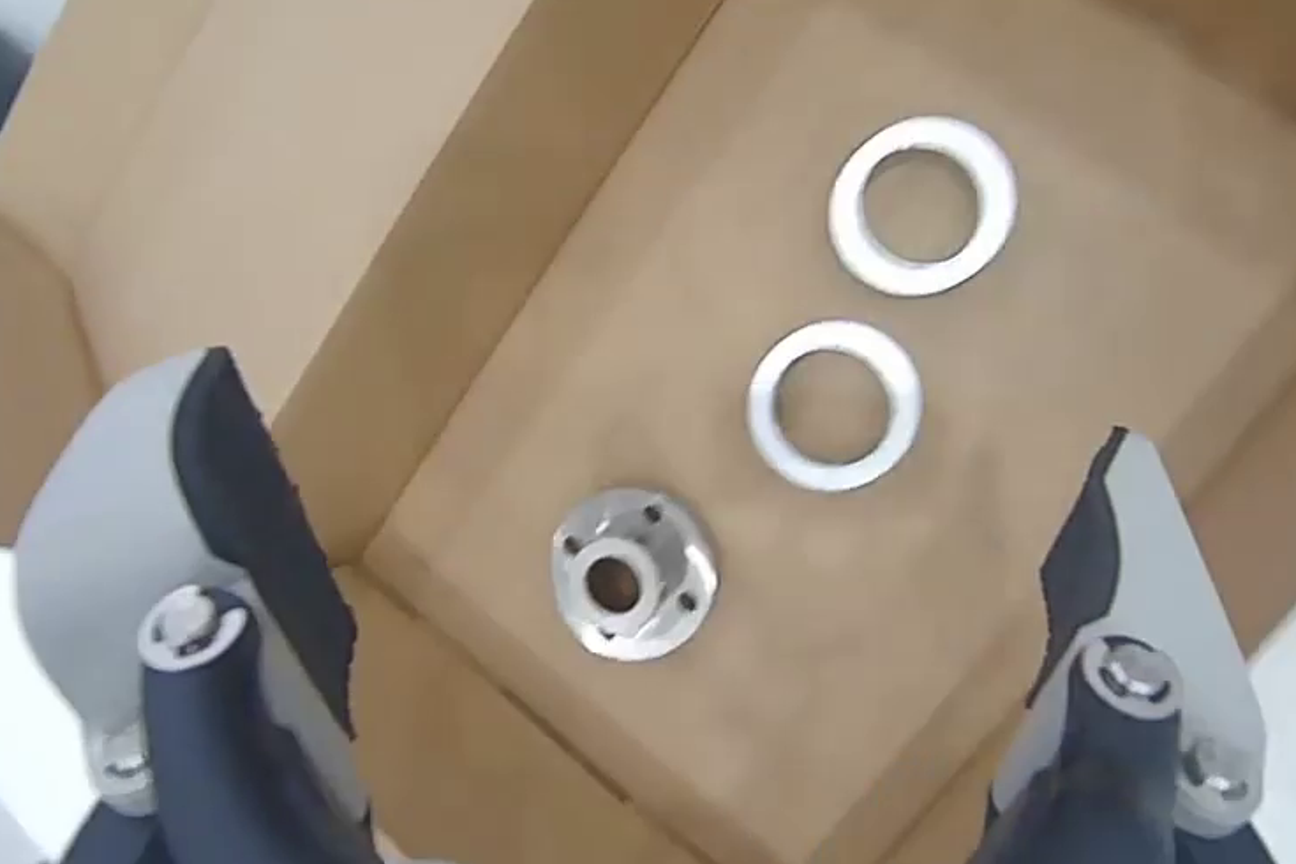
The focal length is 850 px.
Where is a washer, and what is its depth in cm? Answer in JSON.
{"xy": [972, 148], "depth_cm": 23.8}
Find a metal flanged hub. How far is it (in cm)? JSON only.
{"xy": [635, 561], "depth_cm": 25.8}
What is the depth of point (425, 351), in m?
0.272
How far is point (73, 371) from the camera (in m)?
0.319
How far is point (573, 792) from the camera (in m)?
0.264
